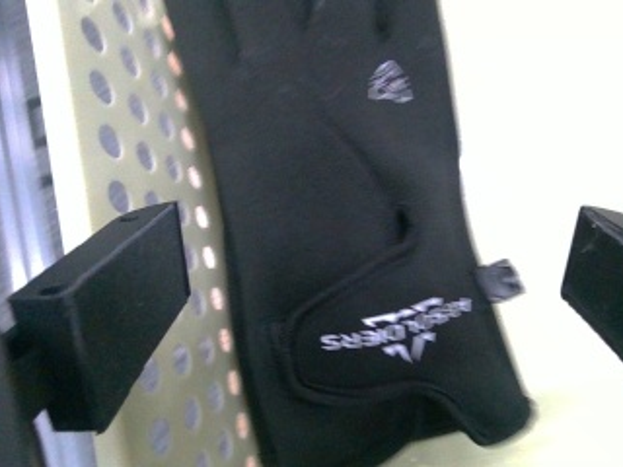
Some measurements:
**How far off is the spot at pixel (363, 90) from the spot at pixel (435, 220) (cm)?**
4.8 cm

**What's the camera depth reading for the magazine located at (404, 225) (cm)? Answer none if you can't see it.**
none

